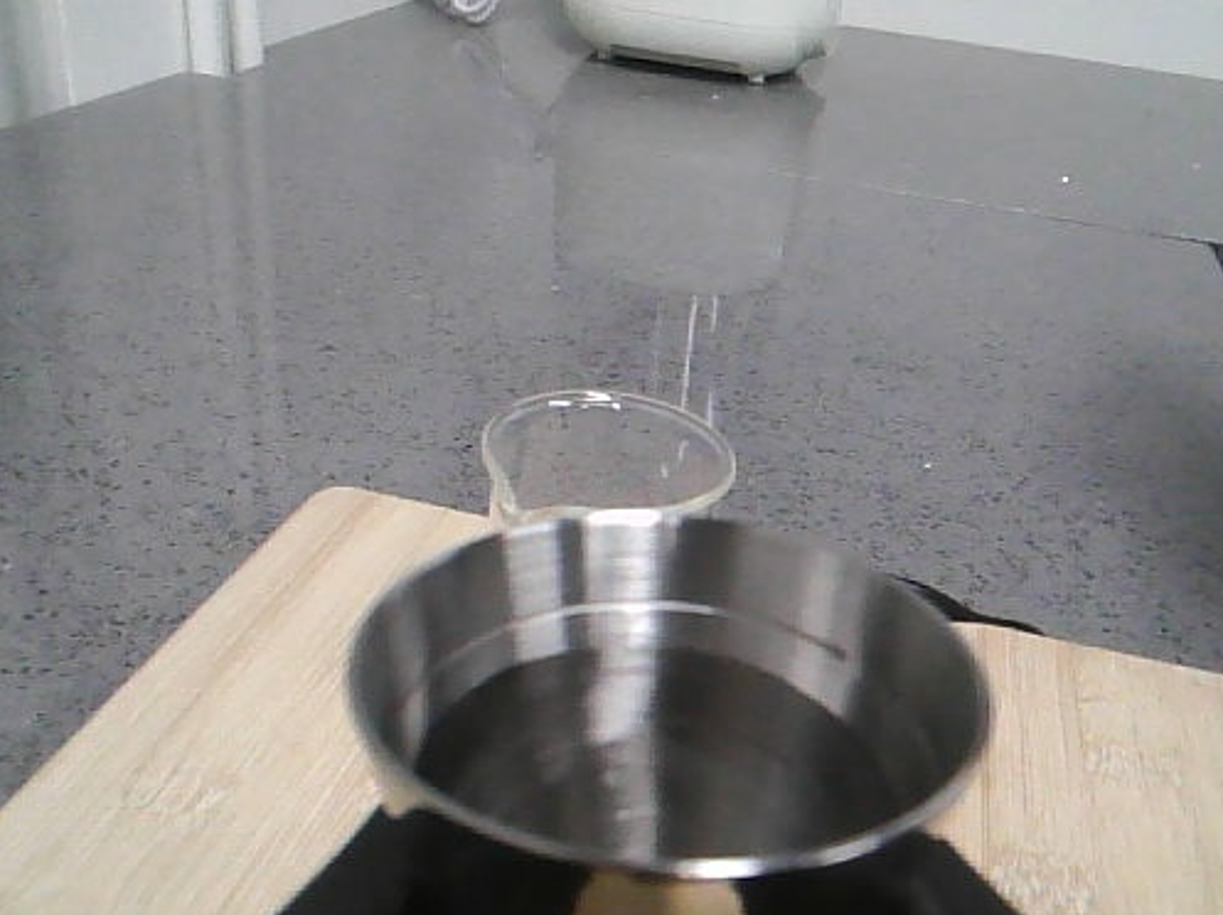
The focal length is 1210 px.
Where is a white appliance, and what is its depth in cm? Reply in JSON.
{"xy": [700, 8], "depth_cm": 89.6}
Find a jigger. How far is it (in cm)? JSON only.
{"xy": [675, 702], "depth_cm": 11.3}
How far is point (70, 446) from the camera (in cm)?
36.7
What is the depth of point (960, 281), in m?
0.59
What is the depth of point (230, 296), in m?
0.48
